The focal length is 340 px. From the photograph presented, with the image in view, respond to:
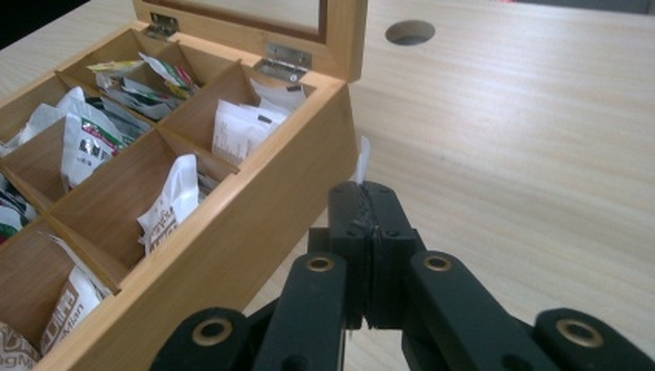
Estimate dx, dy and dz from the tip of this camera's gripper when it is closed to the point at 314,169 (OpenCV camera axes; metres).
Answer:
(-0.016, -0.016, 0.086)

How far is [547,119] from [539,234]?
0.099 metres

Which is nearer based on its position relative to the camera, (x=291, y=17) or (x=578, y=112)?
(x=291, y=17)

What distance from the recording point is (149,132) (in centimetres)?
18.9

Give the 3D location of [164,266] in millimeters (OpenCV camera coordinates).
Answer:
(-66, 33, 136)

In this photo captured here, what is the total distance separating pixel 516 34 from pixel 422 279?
0.334m

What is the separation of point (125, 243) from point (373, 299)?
18.3cm

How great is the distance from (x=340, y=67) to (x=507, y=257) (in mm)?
144

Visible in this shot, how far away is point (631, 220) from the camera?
19.2 cm

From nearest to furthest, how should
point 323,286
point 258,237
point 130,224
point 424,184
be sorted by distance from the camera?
1. point 323,286
2. point 258,237
3. point 130,224
4. point 424,184

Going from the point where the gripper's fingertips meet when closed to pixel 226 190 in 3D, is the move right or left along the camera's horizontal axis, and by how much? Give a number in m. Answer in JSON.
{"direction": "left", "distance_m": 0.055}

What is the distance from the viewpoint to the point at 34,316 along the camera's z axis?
6.93 inches

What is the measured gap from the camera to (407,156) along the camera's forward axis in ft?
0.806

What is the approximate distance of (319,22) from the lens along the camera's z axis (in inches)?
7.24

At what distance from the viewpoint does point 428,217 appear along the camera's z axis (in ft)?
0.702

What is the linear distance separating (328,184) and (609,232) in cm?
16.5

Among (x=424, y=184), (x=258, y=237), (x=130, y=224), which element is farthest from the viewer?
(x=424, y=184)

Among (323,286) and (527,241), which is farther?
(527,241)

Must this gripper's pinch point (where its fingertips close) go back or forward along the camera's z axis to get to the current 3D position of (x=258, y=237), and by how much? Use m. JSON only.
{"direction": "forward", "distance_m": 0.067}

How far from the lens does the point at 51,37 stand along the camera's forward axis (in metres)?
0.482

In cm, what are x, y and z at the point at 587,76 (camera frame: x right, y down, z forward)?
(20.8, -8.7, 26.5)

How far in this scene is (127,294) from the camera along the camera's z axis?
131mm

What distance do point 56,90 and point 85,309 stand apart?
0.185 metres

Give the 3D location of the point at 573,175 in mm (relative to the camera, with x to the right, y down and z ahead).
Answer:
(159, -6, 215)

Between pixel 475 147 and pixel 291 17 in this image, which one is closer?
pixel 291 17

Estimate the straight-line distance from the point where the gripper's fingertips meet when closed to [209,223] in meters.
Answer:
0.069

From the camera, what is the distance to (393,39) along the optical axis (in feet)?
1.166
